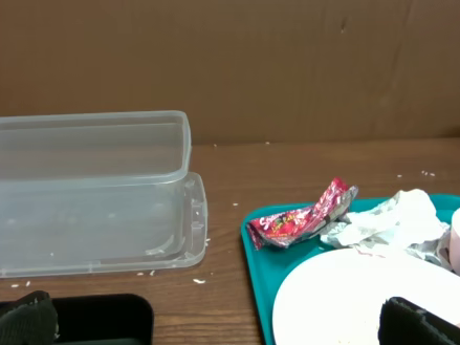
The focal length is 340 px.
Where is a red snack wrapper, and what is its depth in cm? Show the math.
Location: (279, 230)
Endpoints: (254, 242), (357, 190)
Size in the image = √((357 - 254)² + (242 - 190)²) = 115 px
Real size ≈ 13.3 cm
Depth = focal length · real size / size in the image = 340 · 13.3 / 115 = 39.3 cm
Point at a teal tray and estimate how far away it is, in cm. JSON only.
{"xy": [272, 262], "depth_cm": 34.6}
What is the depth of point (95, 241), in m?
0.37
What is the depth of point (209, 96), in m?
0.58
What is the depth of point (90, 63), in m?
0.54
